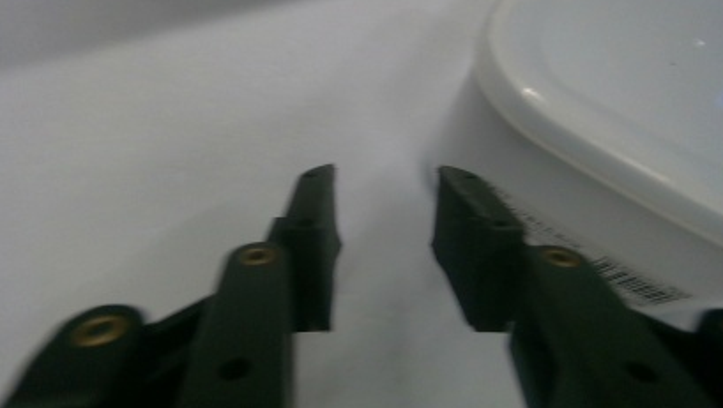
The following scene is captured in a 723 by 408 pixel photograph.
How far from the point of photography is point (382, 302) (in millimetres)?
125

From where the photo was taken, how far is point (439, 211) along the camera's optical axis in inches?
4.04

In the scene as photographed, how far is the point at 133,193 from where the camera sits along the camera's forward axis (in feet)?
0.421

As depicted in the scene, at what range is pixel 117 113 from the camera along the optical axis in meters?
0.142

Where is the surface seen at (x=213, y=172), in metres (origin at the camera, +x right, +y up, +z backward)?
(-0.053, 0.011, -0.137)

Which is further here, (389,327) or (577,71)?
(577,71)

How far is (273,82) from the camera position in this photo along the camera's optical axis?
16.2cm

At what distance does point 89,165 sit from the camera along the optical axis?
0.131m

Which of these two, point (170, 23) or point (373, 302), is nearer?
point (373, 302)

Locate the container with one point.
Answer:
(624, 128)

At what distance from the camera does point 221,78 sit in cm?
15.8

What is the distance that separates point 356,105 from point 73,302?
120mm

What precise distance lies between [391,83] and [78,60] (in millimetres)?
127

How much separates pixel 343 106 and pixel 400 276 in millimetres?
76

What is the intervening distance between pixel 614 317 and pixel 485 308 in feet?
0.083

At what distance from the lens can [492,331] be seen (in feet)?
0.271

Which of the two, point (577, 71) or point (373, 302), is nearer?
point (373, 302)

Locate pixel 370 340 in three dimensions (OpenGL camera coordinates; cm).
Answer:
(0.3, -4.2, -11.9)
